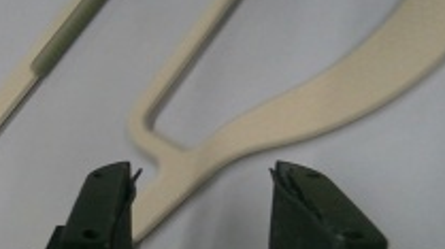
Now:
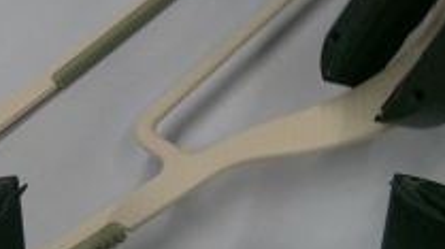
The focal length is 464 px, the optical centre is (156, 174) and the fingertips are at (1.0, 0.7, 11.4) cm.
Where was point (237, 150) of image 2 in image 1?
[228, 142]
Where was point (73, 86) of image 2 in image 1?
[52, 73]
